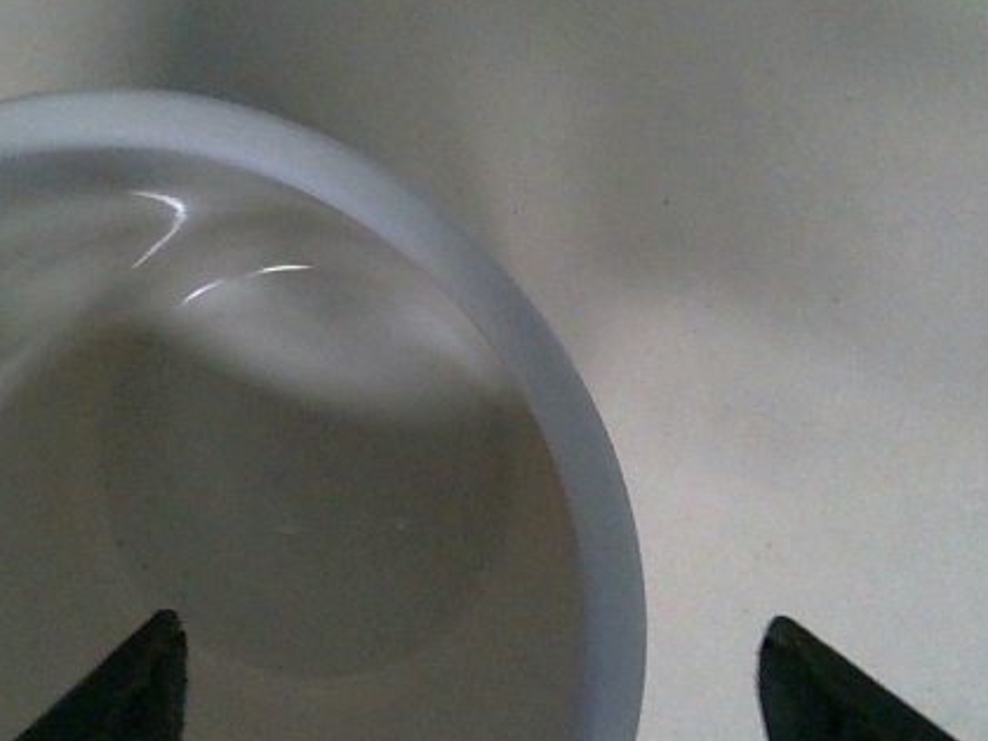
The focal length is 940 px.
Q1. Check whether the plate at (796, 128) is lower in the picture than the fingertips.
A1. no

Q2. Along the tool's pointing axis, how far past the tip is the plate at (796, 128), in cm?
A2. 7.9 cm

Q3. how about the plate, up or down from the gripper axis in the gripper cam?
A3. up

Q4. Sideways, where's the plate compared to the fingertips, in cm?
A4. right by 5.6 cm

